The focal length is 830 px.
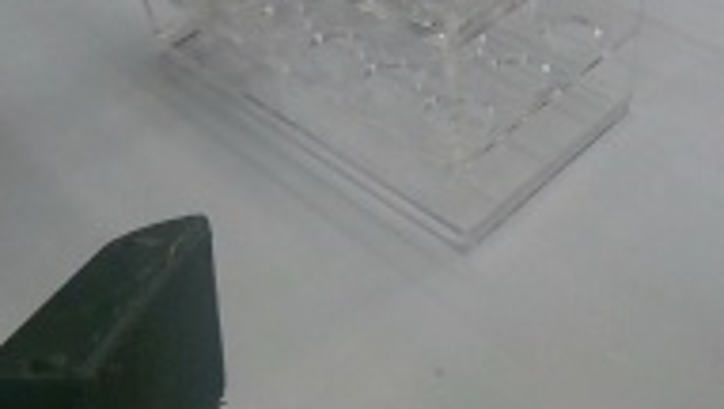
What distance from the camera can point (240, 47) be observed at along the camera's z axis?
0.925 ft

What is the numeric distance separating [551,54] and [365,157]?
2.54 inches

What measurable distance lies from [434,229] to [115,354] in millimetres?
171

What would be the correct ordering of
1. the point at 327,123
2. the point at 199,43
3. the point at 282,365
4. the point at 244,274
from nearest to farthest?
the point at 282,365
the point at 244,274
the point at 327,123
the point at 199,43

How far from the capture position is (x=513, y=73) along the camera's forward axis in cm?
23.8

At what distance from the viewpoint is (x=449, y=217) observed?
0.793 feet

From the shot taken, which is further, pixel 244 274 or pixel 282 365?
pixel 244 274

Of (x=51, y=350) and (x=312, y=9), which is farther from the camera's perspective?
(x=312, y=9)

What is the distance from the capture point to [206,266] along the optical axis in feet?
0.323

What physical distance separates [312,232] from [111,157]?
0.080 metres

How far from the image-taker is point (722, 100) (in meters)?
0.264

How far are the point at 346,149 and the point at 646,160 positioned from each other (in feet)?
0.306

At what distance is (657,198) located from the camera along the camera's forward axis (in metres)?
0.237

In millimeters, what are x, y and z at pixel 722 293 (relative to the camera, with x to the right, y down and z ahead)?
(96, 24, 211)

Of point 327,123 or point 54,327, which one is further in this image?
point 327,123

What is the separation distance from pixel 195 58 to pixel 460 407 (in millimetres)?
174

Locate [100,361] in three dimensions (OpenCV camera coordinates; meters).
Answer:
(-0.023, 0.014, 0.073)

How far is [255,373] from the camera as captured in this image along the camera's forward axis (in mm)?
214

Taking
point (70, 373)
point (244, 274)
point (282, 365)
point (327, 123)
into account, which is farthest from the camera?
point (327, 123)

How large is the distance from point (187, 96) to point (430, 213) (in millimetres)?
106

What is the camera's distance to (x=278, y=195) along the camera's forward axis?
260 millimetres

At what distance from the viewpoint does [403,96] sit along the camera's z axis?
224mm

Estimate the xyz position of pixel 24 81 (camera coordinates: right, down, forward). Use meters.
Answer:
(-0.122, -0.044, 0.317)
